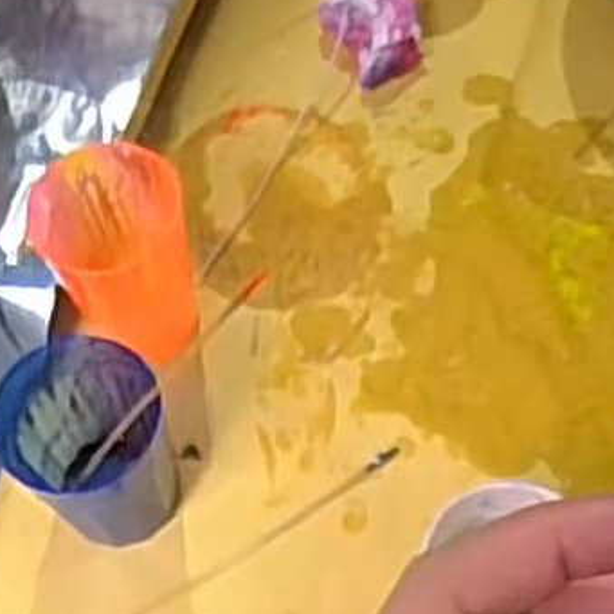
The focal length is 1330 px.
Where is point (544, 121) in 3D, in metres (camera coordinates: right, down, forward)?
(0.127, -0.099, 0.712)

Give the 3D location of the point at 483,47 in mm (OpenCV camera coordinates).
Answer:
(97, -142, 735)

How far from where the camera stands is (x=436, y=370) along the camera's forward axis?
2.124 feet

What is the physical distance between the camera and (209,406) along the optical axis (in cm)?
64.8

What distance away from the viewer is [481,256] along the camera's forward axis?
67.6cm

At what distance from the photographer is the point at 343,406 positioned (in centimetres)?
64.4

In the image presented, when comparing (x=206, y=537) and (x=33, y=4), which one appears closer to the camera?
(x=206, y=537)

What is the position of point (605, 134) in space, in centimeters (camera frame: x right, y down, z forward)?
(15.9, -9.2, 70.5)

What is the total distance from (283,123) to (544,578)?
515 millimetres

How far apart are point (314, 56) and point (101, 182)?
0.572 feet

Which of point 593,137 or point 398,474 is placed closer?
point 398,474

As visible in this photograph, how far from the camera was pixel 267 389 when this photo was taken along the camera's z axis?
0.65 m

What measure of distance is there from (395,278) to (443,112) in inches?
4.11

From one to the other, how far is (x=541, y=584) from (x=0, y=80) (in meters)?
0.53

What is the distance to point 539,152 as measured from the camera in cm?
70.2

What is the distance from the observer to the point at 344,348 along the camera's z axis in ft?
2.15

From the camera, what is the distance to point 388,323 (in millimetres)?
663

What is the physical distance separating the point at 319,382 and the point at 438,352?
0.198 ft

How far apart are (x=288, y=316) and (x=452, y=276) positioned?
85mm

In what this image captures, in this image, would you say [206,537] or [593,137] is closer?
[206,537]

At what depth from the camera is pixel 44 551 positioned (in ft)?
2.04
